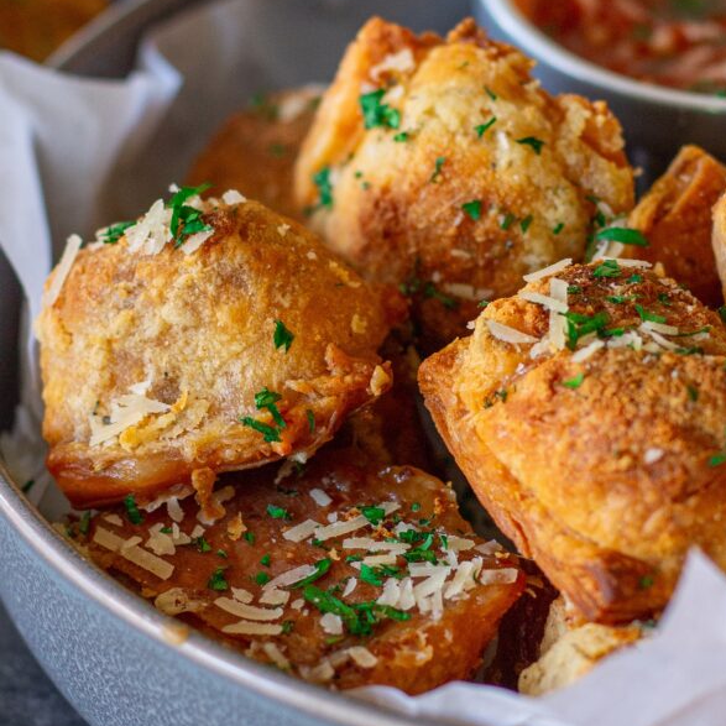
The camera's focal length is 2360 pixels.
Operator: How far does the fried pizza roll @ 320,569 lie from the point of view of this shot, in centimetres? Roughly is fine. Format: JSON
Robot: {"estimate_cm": 26}
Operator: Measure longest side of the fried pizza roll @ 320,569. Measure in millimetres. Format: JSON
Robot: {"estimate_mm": 50}
